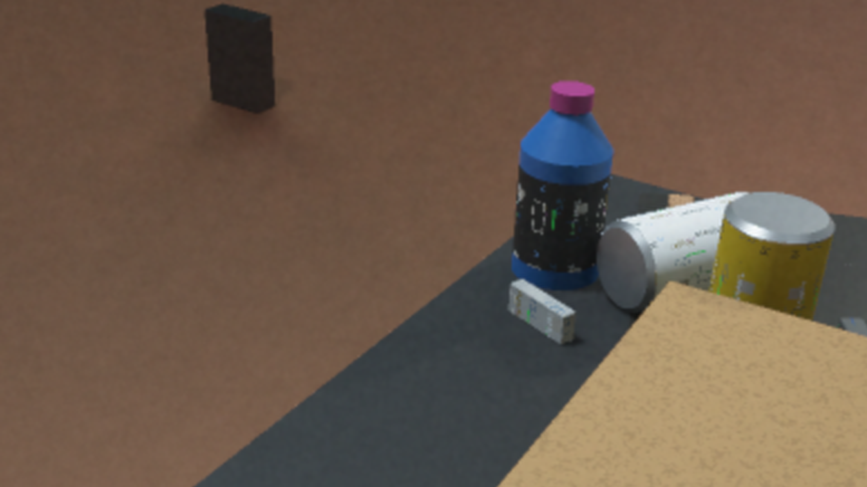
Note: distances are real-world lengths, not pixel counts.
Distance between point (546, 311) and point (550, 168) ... 10.0 cm
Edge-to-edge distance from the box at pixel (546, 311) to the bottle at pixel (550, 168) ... 3.2 cm
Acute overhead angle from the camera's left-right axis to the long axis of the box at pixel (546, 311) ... 53 deg
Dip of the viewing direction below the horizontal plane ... 27 deg
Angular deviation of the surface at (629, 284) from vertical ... 0 deg
